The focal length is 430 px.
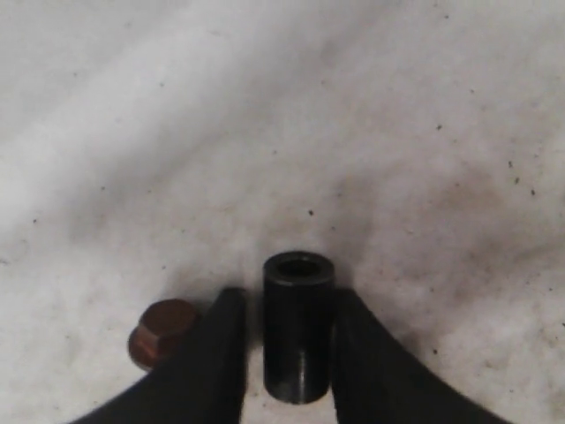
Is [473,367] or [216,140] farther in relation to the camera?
[473,367]

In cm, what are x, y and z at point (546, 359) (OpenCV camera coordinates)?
(7.6, 4.8, 12.7)

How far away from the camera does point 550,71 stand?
10.1cm

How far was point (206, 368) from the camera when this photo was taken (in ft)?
0.248

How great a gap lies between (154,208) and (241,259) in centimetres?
2.6

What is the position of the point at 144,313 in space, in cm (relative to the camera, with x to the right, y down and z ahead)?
(-3.5, 3.1, 11.2)

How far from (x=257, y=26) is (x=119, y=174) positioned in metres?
0.048

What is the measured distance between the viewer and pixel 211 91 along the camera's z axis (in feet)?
0.331

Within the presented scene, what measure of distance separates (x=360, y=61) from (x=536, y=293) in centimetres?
8.0

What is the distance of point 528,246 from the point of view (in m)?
0.116

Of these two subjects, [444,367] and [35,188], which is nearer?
[35,188]

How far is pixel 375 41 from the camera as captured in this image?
98mm

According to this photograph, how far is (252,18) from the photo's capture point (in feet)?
0.315

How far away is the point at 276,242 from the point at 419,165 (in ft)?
0.134

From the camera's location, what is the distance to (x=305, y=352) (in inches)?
4.10

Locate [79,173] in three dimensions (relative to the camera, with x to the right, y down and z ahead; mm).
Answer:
(-49, -5, 106)

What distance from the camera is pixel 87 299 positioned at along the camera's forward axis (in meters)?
0.118

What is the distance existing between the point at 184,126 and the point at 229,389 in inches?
2.34

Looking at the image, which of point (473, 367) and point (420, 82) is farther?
point (473, 367)

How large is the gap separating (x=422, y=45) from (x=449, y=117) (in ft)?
0.059

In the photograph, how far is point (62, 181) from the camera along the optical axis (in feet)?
0.351
